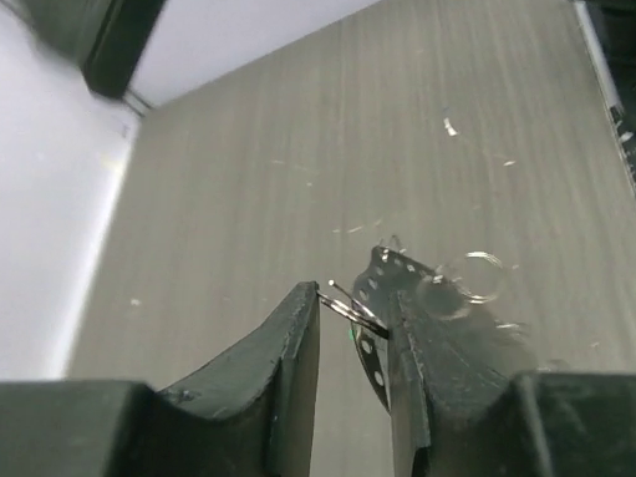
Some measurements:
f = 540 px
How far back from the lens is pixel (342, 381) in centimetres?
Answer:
49.3 cm.
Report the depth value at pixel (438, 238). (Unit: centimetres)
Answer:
51.0 cm.
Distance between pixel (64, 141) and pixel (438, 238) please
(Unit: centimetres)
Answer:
64.0 cm.
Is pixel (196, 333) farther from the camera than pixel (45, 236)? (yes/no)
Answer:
No.
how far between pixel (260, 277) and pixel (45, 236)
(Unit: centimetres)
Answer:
37.7 cm.
